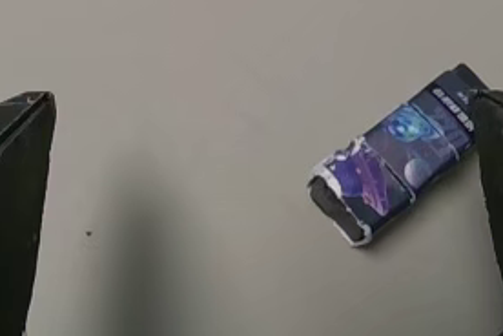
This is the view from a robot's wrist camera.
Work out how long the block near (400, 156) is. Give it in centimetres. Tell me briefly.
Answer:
4.4 centimetres.
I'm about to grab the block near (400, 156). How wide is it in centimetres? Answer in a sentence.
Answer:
I'd put it at 1.5 centimetres.
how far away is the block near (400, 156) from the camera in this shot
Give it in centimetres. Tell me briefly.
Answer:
Close to 14.7 centimetres.
